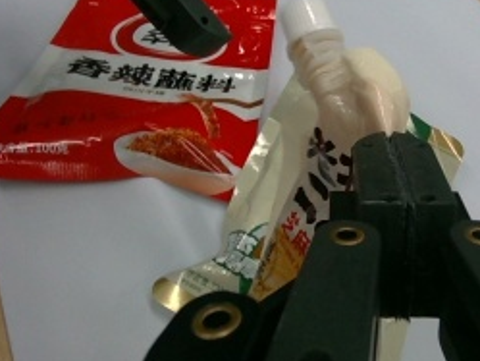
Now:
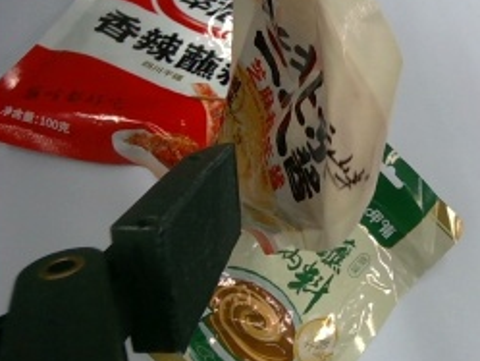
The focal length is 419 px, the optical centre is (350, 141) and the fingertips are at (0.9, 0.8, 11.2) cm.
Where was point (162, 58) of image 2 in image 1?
[140, 84]
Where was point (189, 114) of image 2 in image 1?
[183, 114]
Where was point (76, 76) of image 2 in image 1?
[61, 107]
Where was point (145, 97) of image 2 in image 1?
[136, 109]
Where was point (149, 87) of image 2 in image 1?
[136, 103]
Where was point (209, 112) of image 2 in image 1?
[201, 109]
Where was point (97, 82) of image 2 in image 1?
[84, 106]
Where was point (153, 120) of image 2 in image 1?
[150, 122]
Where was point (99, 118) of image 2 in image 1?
[96, 132]
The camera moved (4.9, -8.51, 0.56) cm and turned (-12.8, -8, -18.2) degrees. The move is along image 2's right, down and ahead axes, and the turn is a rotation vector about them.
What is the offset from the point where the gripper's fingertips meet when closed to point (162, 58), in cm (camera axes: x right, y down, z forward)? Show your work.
Same point in image 1: (140, 84)
Lens distortion: small
Corrected for the turn = (140, 84) rotated by (12.8, 8, 18.2) degrees = (239, -65)
Disparity in y = -65 - 58 = -123 px
Pixels from centre = -65 - 141 = -206 px
Depth = (focal length * move down - pixels from centre * move ahead) / disparity = (419 * (-8.51) - (-206) * 0.56) / (-123) = (-3565.69 - (-115.36)) / (-123) = -3450.33 / (-123) = 28.1 cm
Right of the camera = (x - centre x) * depth / focal length = (162 - 350) * 28.1 / 419 = -12.6 cm
Down from the camera = (y - centre y) * depth / focal length = (58 - 141) * 28.1 / 419 = -5.6 cm
Offset = (right, down, depth) - fingertips = (-12.6, -5.6, 28.1) - (0.9, 0.8, 11.2) = (-13.5, -6.4, 16.9) cm
Between the fingers? no
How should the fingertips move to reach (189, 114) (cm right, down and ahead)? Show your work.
Same point in image 1: (183, 114)
Lens distortion: small
Corrected for the turn = (183, 114) rotated by (12.8, 8, 18.2) degrees = (272, -21)
Disparity in y = -21 - 114 = -135 px
Pixels from centre = -21 - 141 = -162 px
Depth = (focal length * move down - pixels from centre * move ahead) / disparity = (419 * (-8.51) - (-162) * 0.56) / (-135) = (-3565.69 - (-90.72)) / (-135) = -3474.97 / (-135) = 25.7 cm
Right of the camera = (x - centre x) * depth / focal length = (189 - 350) * 25.7 / 419 = -9.9 cm
Down from the camera = (y - centre y) * depth / focal length = (114 - 141) * 25.7 / 419 = -1.7 cm
Offset = (right, down, depth) - fingertips = (-9.9, -1.7, 25.7) - (0.9, 0.8, 11.2) = (-10.8, -2.5, 14.5) cm
Between the fingers? no
